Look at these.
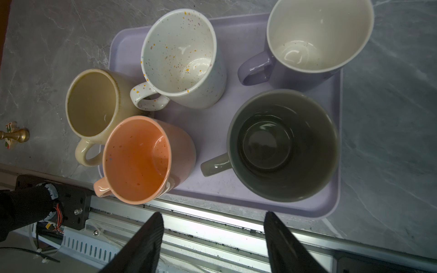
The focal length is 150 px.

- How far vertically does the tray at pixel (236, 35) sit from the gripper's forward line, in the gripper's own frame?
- 0.106 m up.
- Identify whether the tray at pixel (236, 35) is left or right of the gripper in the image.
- Right.
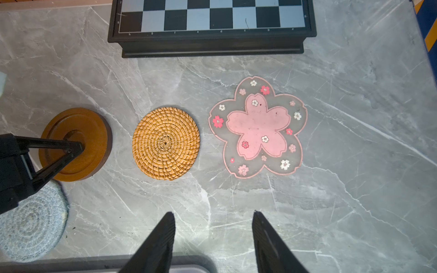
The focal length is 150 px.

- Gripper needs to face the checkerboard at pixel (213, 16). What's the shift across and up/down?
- 0.004 m to the right, then 0.130 m up.
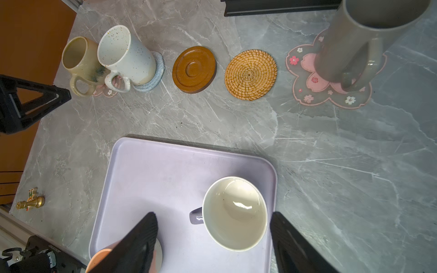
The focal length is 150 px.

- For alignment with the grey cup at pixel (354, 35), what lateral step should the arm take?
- 0.175 m to the right.
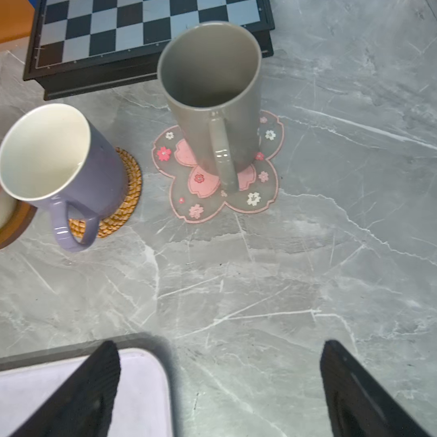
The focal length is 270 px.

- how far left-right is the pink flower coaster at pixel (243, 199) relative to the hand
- 0.029 m to the right.
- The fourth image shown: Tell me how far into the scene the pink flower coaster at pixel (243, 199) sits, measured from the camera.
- ~0.290 m.
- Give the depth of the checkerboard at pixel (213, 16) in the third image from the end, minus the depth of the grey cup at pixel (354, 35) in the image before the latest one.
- 0.051 m.
